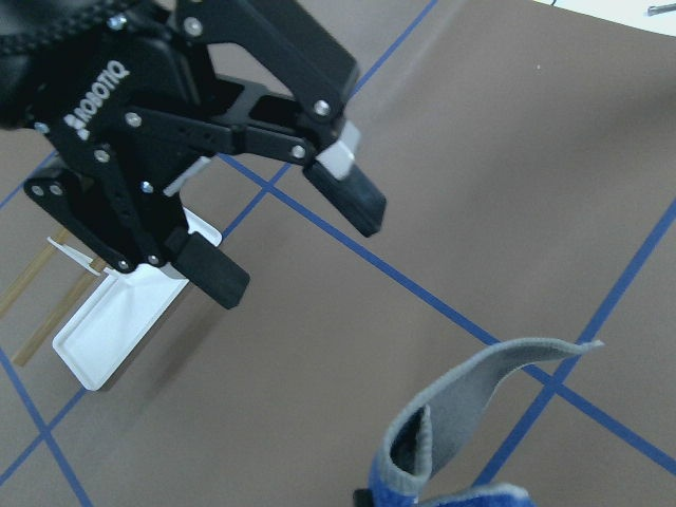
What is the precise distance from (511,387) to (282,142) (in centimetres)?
34.9

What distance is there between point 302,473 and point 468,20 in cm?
59.3

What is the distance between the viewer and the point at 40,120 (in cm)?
19.1

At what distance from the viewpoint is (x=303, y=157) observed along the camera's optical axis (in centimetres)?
19.1

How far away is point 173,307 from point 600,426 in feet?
1.54

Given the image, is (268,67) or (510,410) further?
(510,410)

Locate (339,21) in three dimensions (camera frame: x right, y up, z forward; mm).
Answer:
(0, 348, 738)

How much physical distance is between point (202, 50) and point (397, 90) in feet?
1.63

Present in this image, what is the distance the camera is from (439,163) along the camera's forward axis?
1.872 feet

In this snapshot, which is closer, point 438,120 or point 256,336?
point 256,336

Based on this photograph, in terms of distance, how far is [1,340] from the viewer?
67.1 cm

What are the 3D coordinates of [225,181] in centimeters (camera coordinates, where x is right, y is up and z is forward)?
(-15.6, 9.7, 66.9)

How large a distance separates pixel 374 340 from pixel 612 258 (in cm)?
24.1

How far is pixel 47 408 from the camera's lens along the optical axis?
59.7 centimetres

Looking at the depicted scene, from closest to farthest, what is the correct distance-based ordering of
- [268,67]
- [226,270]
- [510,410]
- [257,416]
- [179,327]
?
[268,67]
[226,270]
[510,410]
[257,416]
[179,327]

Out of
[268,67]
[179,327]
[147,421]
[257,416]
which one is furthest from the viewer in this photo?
[179,327]

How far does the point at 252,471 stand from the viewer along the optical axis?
0.48 m

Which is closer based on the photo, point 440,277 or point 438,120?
point 440,277

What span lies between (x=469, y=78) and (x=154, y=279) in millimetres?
473

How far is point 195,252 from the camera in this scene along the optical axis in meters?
0.25

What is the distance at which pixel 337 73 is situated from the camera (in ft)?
0.56

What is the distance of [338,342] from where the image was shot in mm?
512

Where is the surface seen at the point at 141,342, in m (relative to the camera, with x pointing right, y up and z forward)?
(-0.241, -0.110, 0.594)
